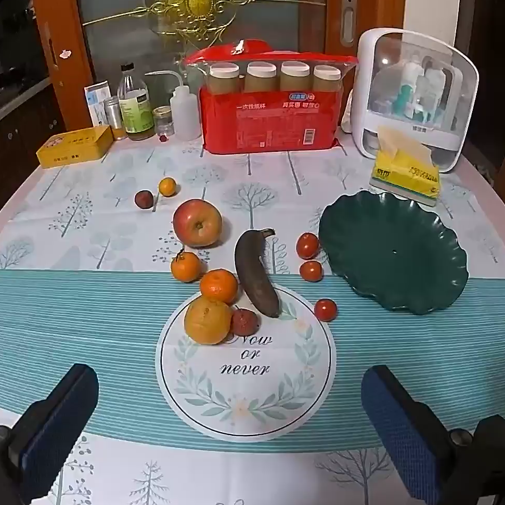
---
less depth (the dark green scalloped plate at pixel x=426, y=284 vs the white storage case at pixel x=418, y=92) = dark green scalloped plate
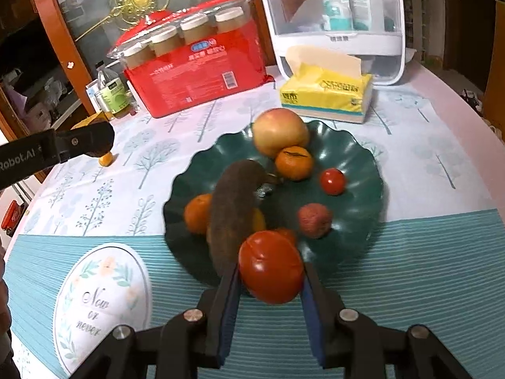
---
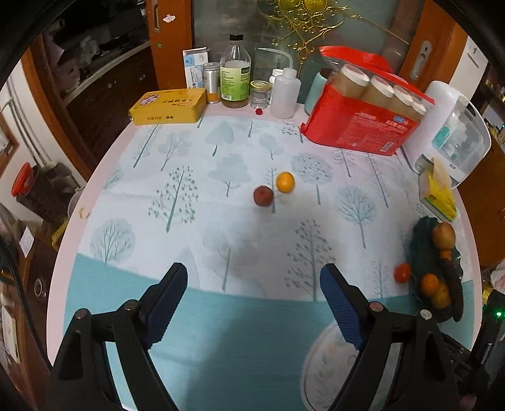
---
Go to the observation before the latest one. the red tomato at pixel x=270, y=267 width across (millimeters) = 30
